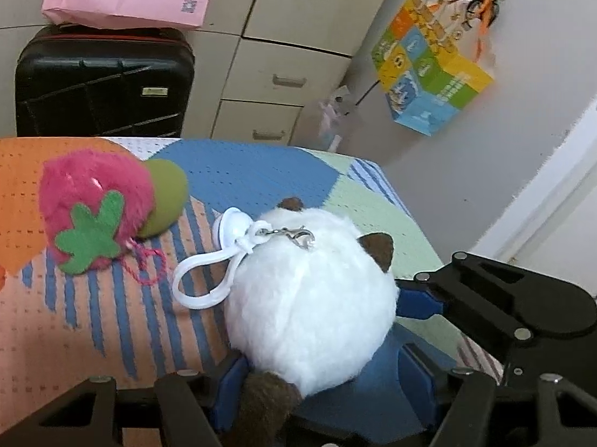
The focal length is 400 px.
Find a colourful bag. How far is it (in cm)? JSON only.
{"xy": [427, 81], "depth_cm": 68.3}
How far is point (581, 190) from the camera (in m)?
0.670
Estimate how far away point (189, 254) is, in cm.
22.0
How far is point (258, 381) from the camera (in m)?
0.129
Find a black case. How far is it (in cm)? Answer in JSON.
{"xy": [82, 81], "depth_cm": 56.4}
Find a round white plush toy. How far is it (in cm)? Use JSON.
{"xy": [310, 314], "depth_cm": 13.7}
